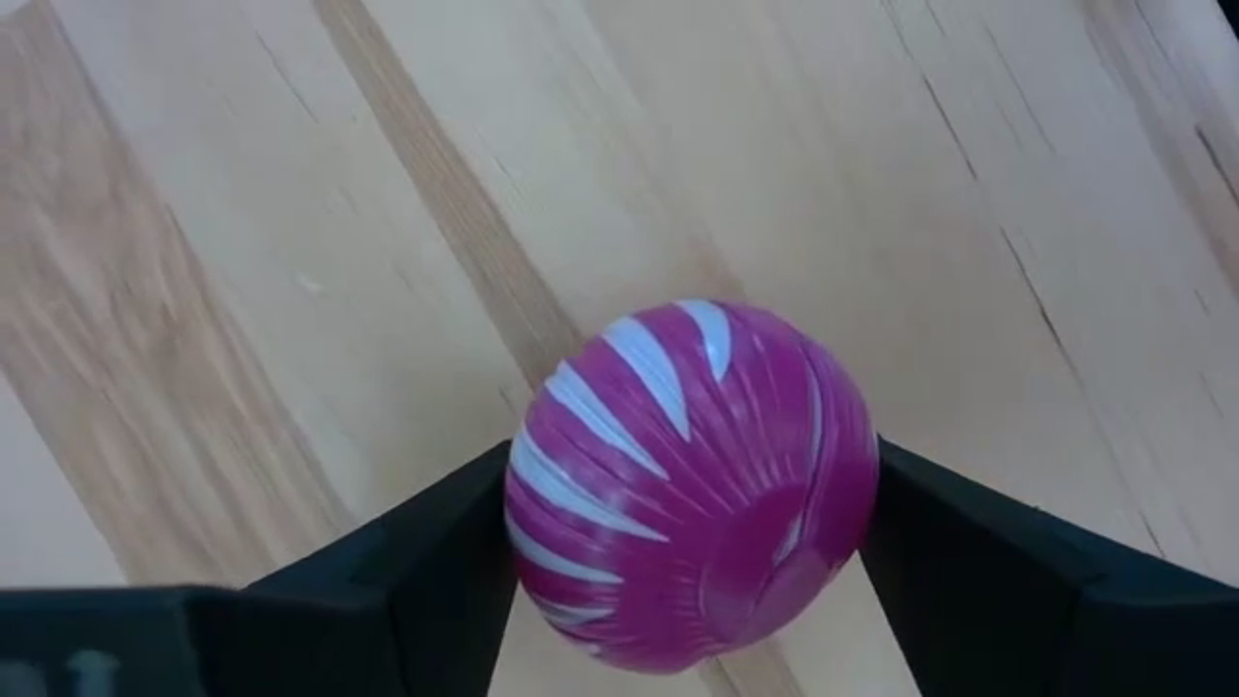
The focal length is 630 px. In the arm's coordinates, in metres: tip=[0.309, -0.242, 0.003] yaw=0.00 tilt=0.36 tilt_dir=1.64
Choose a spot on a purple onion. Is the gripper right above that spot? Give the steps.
Purple onion: at (690, 481)
Where the gripper would land: (683, 464)
Offset right in the picture ≈ -0.001 m
Offset up in the picture ≈ 0.003 m
Picture right, in the arm's axes = (cos(yaw), sin(yaw)) = (cos(0.00), sin(0.00)) = (1.000, 0.000)
Picture up, in the arm's axes = (-sin(yaw), cos(yaw)) = (0.000, 1.000)
Move = offset right * picture right + offset up * picture up = -0.001 * (1.000, 0.000) + 0.003 * (0.000, 1.000) = (-0.001, 0.003) m
New position = tip + move = (0.309, -0.242) + (-0.001, 0.003) = (0.308, -0.239) m
Length of the move = sqrt((-0.001)^2 + 0.003^2) = 0.003 m
Lined up (within 0.02 m)? 0.003 < 0.02, so yes
